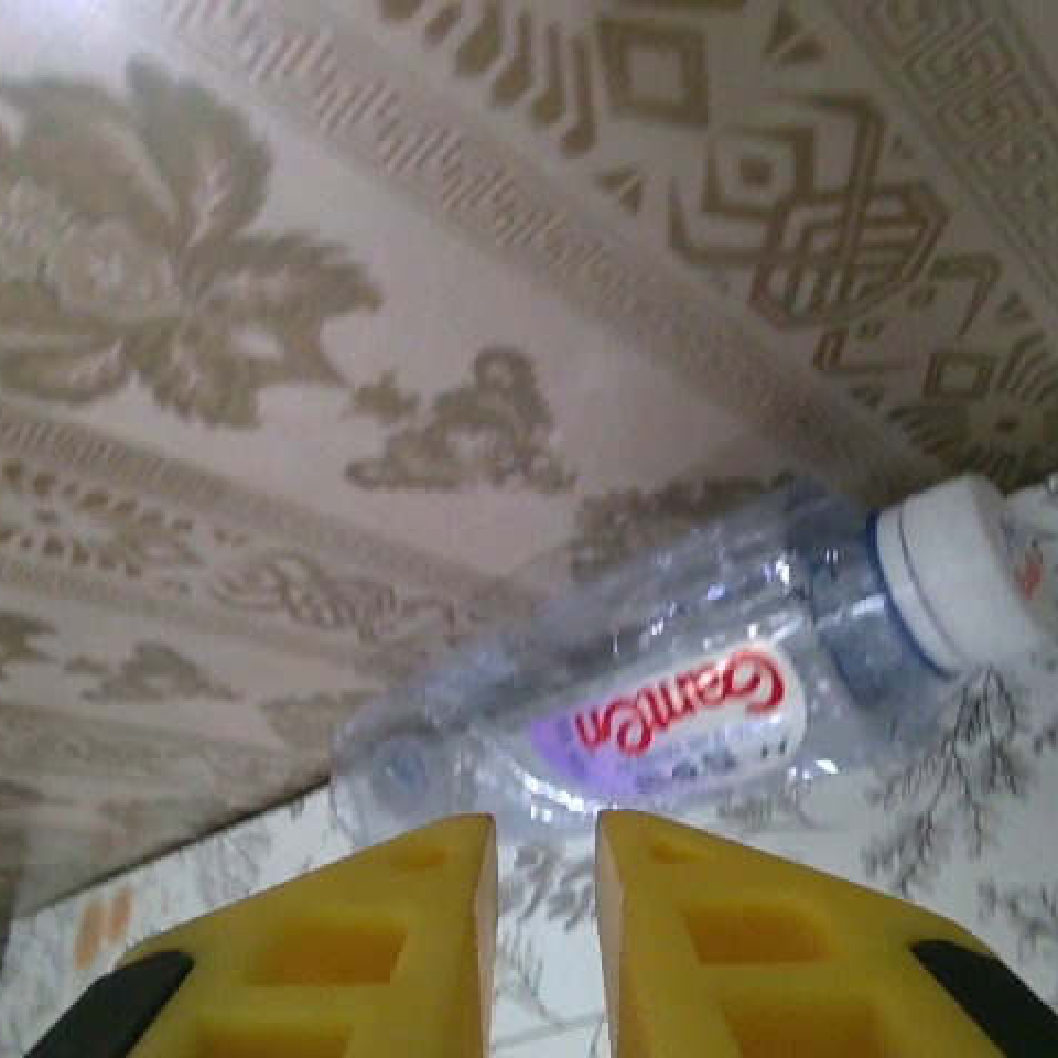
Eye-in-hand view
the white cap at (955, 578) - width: 2 cm.
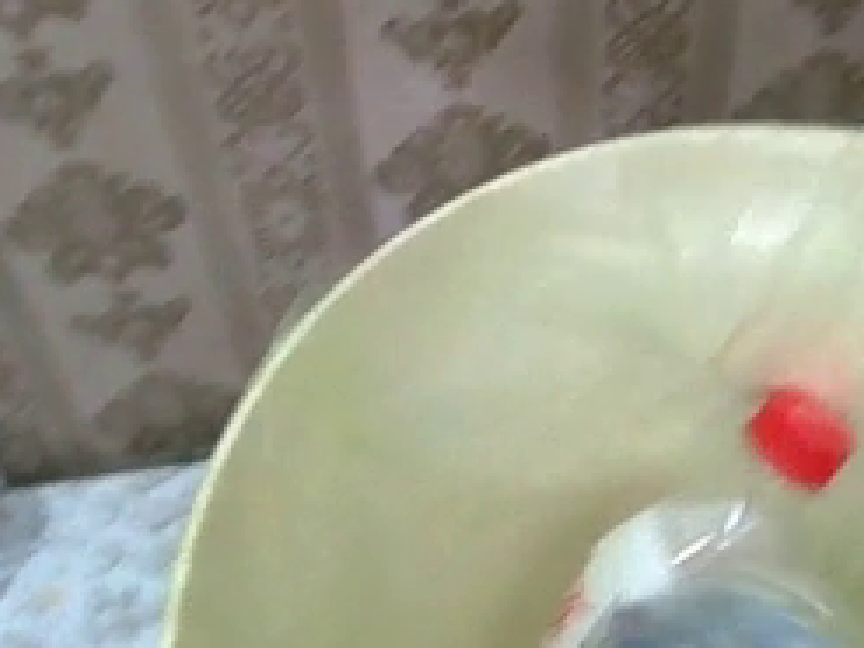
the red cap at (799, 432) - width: 3 cm.
